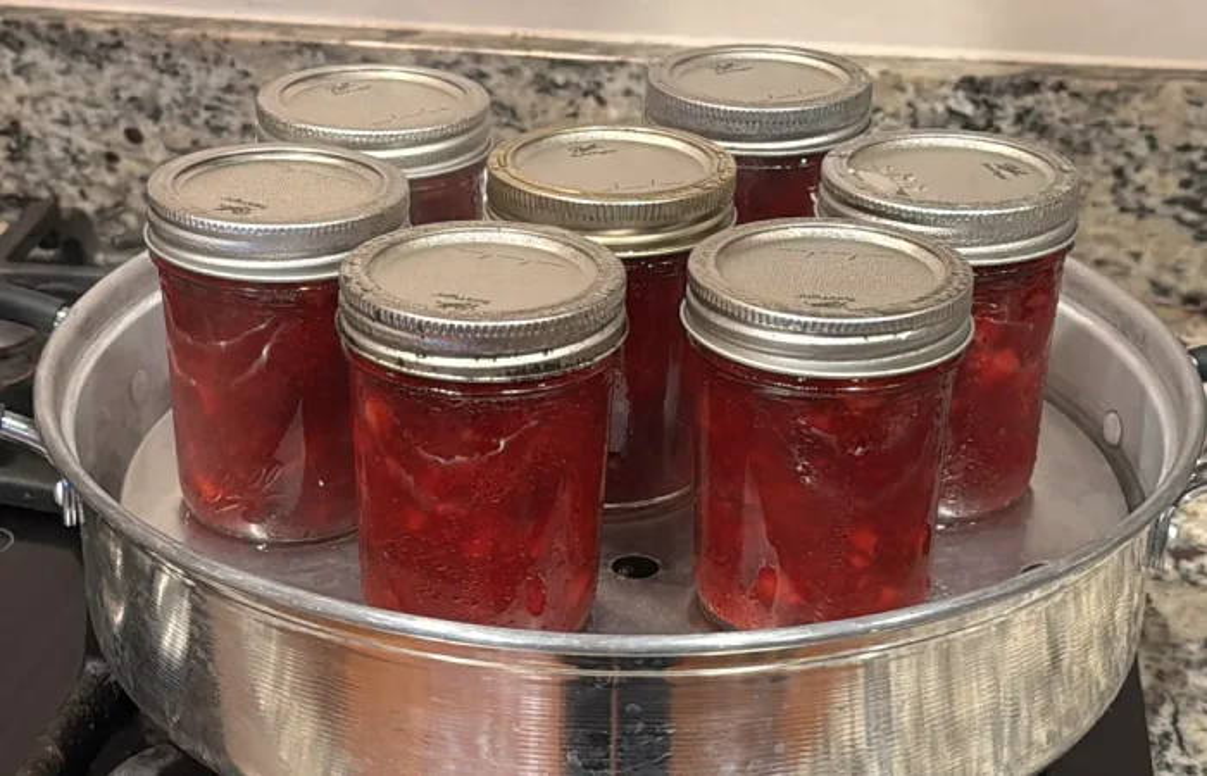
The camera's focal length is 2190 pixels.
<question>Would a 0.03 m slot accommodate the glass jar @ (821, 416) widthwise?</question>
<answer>No.</answer>
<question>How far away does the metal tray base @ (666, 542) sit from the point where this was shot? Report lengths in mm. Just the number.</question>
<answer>660</answer>
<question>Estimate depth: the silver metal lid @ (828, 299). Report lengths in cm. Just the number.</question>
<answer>56.6</answer>
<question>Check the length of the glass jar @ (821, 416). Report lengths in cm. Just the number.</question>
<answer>10.5</answer>
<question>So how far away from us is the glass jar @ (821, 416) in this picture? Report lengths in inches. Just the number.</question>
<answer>22.1</answer>
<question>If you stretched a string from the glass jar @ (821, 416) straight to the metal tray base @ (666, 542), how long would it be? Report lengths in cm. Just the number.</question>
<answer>11.2</answer>
